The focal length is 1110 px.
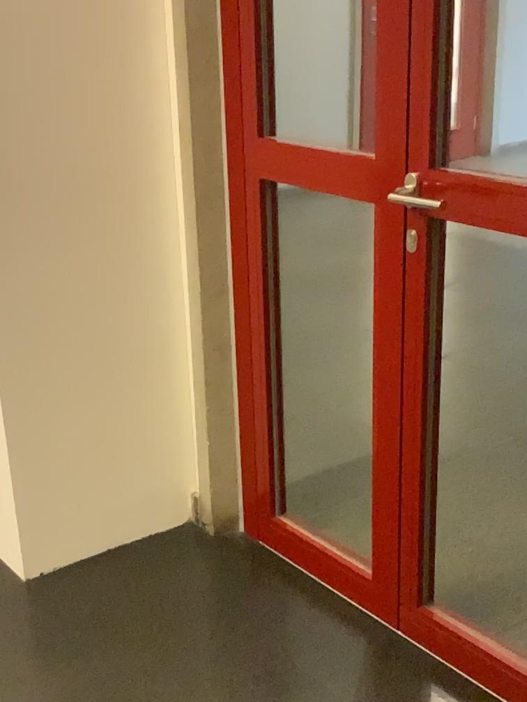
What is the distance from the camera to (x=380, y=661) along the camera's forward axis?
8.18 ft

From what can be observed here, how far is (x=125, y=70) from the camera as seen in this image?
2.67 m

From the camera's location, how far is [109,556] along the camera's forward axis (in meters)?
2.97

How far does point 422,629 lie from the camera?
2.47 meters

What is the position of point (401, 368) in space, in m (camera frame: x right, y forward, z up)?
(0.29, 2.33, -0.04)

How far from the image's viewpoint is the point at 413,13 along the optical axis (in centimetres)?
210

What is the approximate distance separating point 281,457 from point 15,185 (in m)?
1.25

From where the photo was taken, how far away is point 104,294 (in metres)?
2.80

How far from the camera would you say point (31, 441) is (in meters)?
2.75

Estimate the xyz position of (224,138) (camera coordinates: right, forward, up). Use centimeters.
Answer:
(-9, 262, 49)

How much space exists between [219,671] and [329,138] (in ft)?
4.77

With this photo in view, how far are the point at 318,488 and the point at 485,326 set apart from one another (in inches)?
61.0

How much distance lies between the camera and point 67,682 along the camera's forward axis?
245 centimetres

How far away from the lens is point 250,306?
2.78m

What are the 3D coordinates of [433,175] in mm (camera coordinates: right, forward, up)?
(331, 2198, 342)
